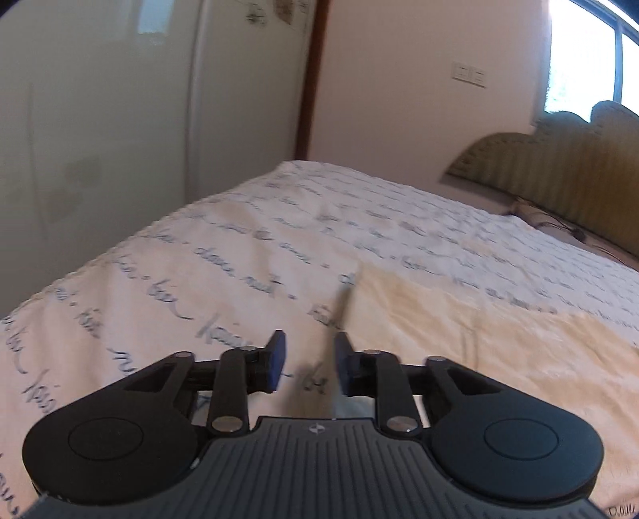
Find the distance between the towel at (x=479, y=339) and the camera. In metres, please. 0.243 metres
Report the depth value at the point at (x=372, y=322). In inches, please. 8.8 inches
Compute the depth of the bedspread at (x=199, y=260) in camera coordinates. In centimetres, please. 28.2 centimetres
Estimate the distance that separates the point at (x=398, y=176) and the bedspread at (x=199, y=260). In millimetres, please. 1393 millimetres
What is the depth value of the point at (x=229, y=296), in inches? 9.8 inches
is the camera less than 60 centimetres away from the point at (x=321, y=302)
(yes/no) yes
